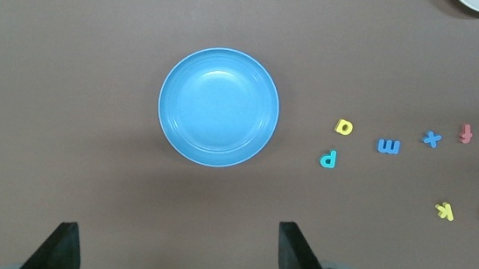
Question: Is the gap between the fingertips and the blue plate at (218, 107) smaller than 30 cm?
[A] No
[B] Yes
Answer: A

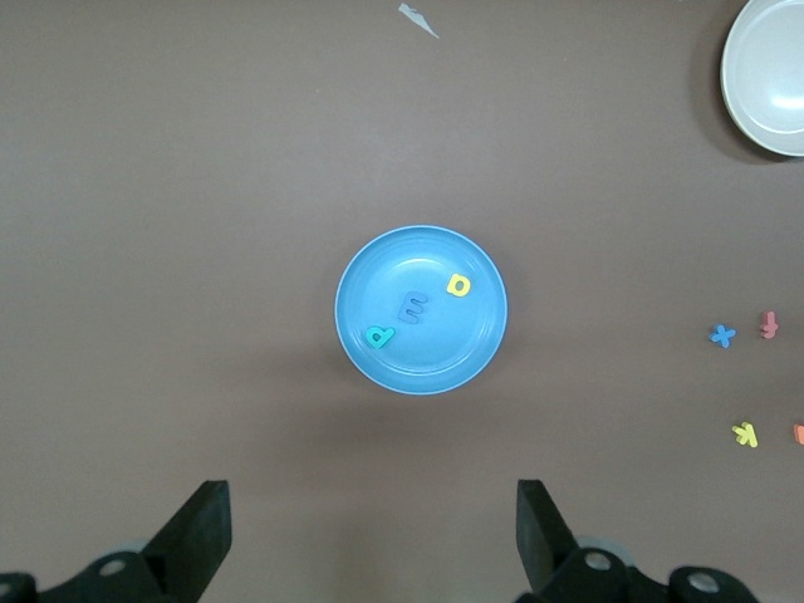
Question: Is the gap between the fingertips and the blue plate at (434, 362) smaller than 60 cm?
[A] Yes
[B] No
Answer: A

